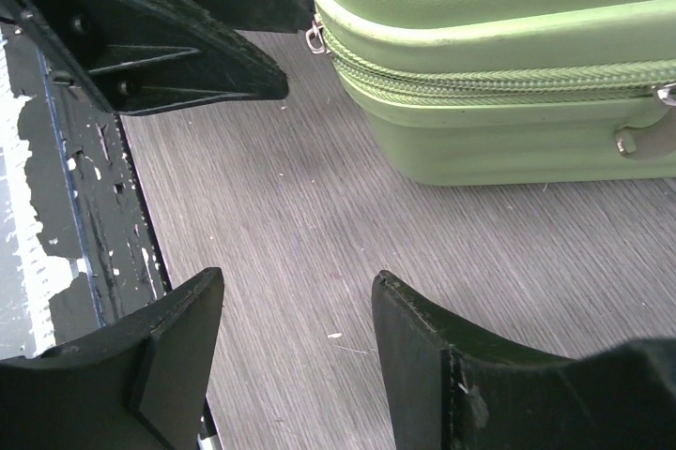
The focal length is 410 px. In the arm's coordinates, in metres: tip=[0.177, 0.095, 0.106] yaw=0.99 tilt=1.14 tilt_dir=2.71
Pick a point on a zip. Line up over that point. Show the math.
Zip: at (670, 80)
Where the gripper would land: (349, 298)
Offset right in the picture ~ 0.105 m
Offset up in the picture ~ 0.038 m
Picture right, in the arm's axes = (cos(yaw), sin(yaw)) = (cos(0.99), sin(0.99)) = (0.549, 0.836)
Picture up, in the arm's axes = (-sin(yaw), cos(yaw)) = (-0.836, 0.549)
Move = offset right * picture right + offset up * picture up = 0.105 * (0.549, 0.836) + 0.038 * (-0.836, 0.549) = (0.026, 0.109) m
Target = tip + move = (0.177, 0.095) + (0.026, 0.109) = (0.203, 0.204) m
Distance to move = sqrt(0.026**2 + 0.109**2) = 0.112 m
Lined up before the move (within 0.02 m)? 0.112 >= 0.02, so no
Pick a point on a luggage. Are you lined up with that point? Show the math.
Luggage: at (518, 91)
Where the gripper would land: (349, 298)
Offset right in the picture ~ 0.075 m
Offset up in the picture ~ 0.043 m
Picture right, in the arm's axes = (cos(yaw), sin(yaw)) = (cos(0.99), sin(0.99)) = (0.549, 0.836)
Picture up, in the arm's axes = (-sin(yaw), cos(yaw)) = (-0.836, 0.549)
Move = offset right * picture right + offset up * picture up = 0.075 * (0.549, 0.836) + 0.043 * (-0.836, 0.549) = (0.005, 0.086) m
Target = tip + move = (0.177, 0.095) + (0.005, 0.086) = (0.182, 0.181) m
Distance to move = sqrt(0.005**2 + 0.086**2) = 0.086 m
Lined up (within 0.02 m)? 0.086 >= 0.02, so no
